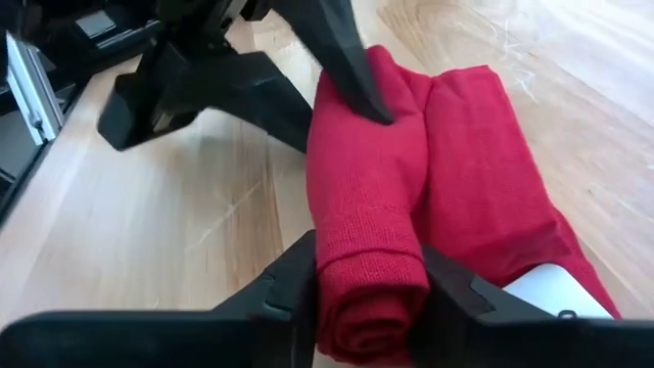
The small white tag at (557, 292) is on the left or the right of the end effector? right
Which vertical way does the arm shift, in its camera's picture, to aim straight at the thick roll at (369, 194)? up
